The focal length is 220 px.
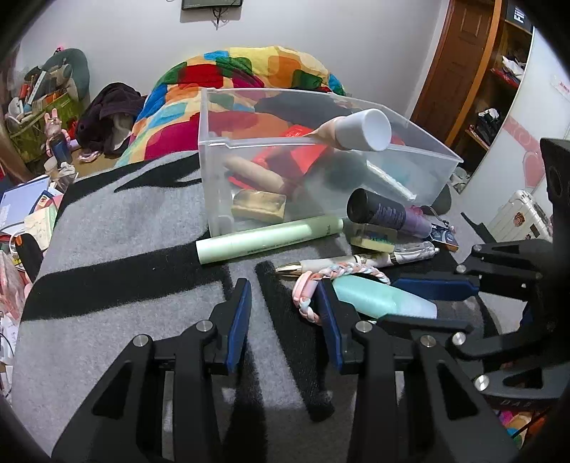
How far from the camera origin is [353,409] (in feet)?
0.266

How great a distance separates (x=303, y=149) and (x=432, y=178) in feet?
0.505

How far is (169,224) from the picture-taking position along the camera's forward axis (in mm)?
152

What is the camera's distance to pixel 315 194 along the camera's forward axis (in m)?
0.148

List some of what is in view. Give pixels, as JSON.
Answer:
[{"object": "braided band", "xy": [309, 285]}]

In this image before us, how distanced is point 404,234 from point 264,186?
12.8 cm

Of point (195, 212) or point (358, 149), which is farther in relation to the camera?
point (195, 212)

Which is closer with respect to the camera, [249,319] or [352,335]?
[352,335]

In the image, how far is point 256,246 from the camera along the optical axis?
139 mm

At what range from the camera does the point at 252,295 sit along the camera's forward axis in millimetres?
125

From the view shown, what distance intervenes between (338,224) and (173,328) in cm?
13.1

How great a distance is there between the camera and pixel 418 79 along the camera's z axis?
5.262 ft

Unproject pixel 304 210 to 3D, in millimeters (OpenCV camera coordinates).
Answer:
(13, -14, 157)

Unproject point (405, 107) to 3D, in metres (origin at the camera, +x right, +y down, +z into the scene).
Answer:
(1.363, -1.385, 1.928)

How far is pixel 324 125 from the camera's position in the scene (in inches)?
4.29

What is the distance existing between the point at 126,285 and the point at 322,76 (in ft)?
3.267

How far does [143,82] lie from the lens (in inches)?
41.86

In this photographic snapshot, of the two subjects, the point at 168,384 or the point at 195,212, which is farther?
the point at 195,212
